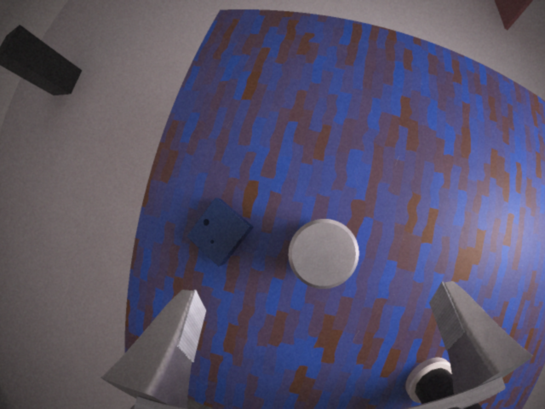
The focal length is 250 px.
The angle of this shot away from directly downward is 11 deg.
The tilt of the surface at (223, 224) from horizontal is 0 deg.
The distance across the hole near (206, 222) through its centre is 1.0 centimeters.
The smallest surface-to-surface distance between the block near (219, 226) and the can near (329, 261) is 6.6 centimeters.
